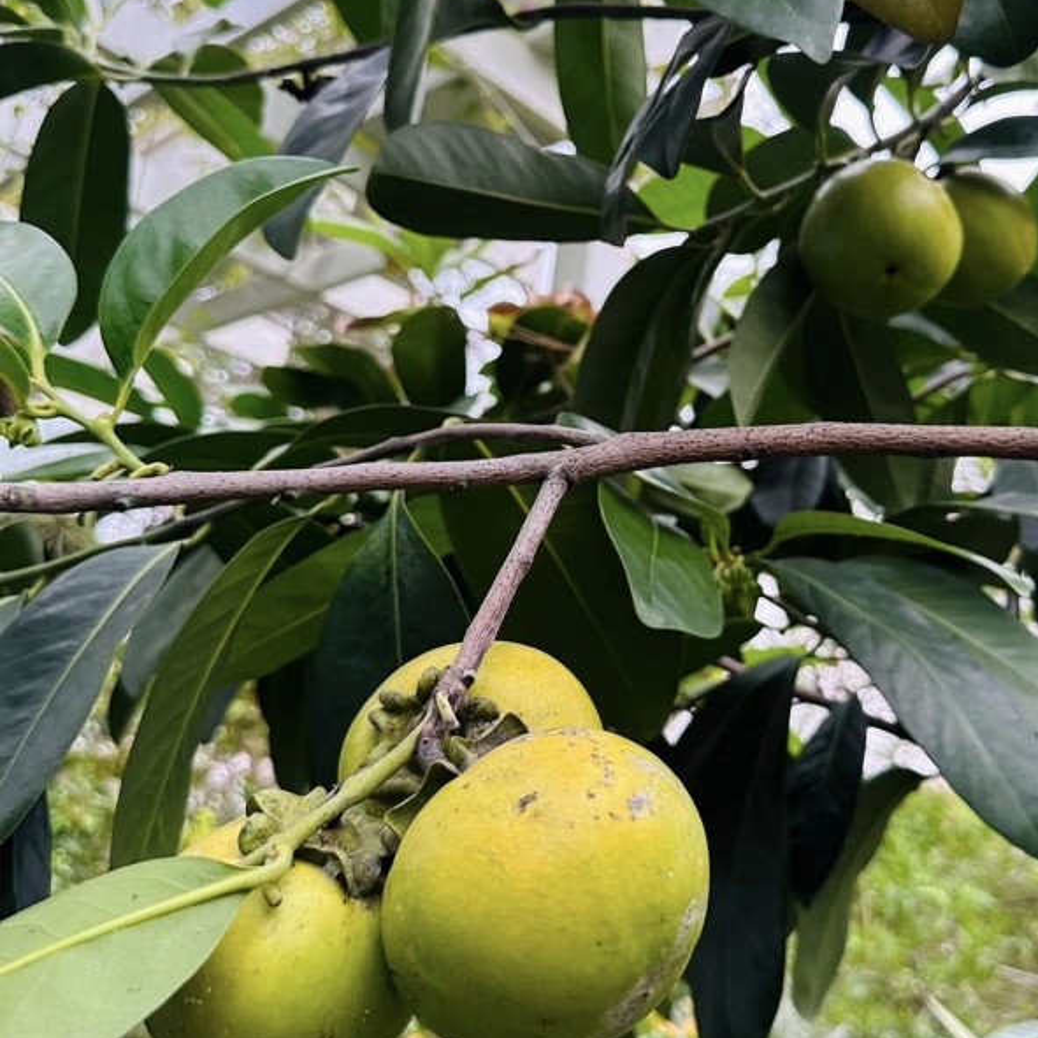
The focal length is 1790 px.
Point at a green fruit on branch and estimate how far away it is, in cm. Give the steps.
Position in the image: (547, 898)
Edge pixels: (429, 1024), (664, 766)
Size in the image = sqrt((664 - 429)^2 + (1024 - 766)^2) = 349 px
True size ≈ 9.0 cm
Depth = focal length * true size / size in the image = 1790 * 9.0 / 349 = 46.2 cm
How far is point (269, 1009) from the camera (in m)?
0.465
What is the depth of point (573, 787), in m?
0.467
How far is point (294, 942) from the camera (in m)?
0.471
